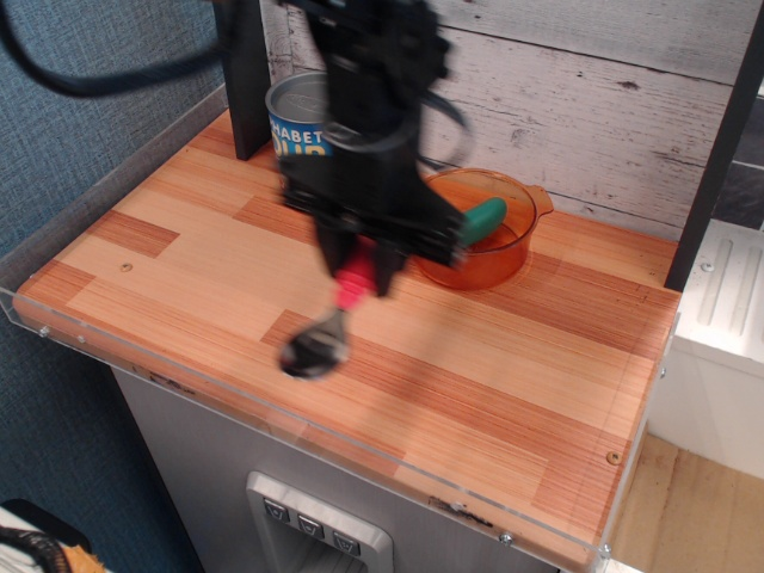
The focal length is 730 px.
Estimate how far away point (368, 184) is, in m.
0.329
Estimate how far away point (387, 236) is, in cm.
34.9
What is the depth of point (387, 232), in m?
0.351
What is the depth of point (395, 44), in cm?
26.4
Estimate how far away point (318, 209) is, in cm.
36.0
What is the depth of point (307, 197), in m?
0.370
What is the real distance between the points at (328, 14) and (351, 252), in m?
0.181
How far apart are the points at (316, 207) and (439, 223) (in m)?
0.066
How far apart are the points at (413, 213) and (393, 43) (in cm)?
9.3
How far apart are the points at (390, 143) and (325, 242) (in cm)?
8.3
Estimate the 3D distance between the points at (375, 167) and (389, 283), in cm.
7.6
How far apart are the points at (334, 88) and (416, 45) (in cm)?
3.8
